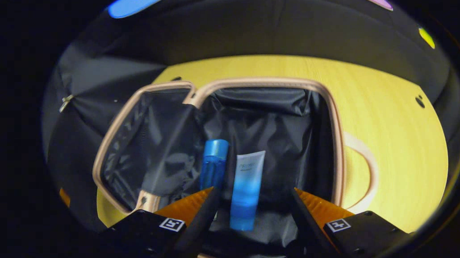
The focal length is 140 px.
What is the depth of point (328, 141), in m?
0.162
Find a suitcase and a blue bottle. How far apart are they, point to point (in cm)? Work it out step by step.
Suitcase: pixel (272, 85), depth ≈ 22.7 cm
Blue bottle: pixel (212, 164), depth ≈ 20.8 cm
Difference in the image plane ≈ 17.5 cm
Depth difference = 22.7 - 20.8 = 1.9 cm
Straight-line distance = √(difference in the image plane² + depth difference²) = √(17.5² + 1.9²) = 17.6 cm
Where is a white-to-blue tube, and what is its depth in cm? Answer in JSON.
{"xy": [246, 190], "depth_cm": 17.8}
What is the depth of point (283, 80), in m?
0.216
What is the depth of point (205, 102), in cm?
24.9
